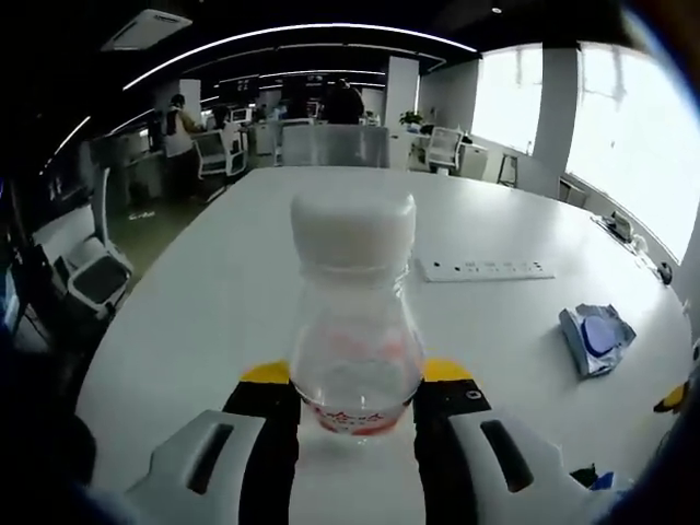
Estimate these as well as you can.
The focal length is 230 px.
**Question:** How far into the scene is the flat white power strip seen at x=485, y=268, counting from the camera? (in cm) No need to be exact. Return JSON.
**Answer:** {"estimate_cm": 33}

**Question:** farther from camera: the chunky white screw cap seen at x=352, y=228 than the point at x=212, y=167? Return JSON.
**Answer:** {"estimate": false}

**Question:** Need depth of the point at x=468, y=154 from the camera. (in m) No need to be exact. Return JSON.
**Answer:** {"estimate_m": 2.66}

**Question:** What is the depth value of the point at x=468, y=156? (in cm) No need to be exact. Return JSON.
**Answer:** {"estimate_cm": 268}

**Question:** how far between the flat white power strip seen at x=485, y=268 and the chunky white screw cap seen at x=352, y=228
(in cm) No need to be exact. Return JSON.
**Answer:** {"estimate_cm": 35}

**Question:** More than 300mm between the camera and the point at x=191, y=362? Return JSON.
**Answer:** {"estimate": false}

